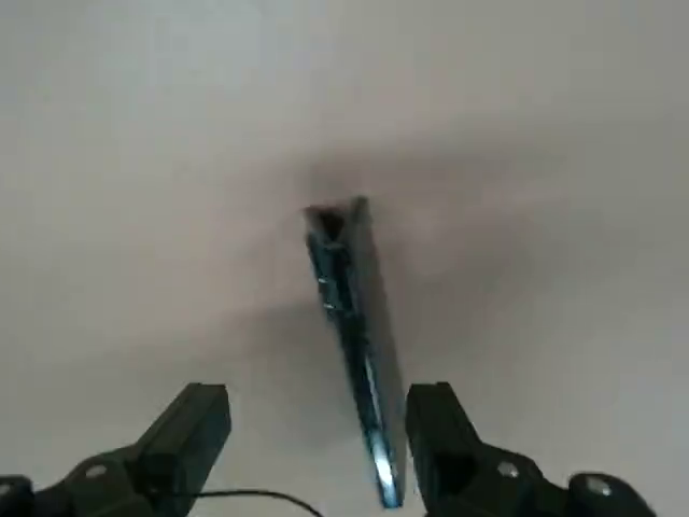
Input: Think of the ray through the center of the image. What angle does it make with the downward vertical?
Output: roughly 22 deg
